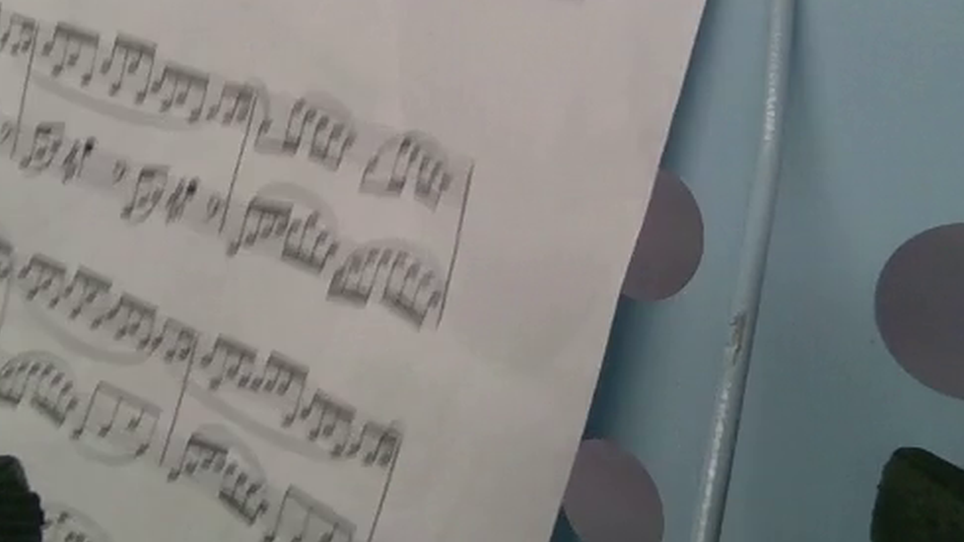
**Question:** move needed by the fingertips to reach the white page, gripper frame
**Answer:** To get to the white page: 2.3 inches to the left, 0.2 inches up and 2.8 inches forward.

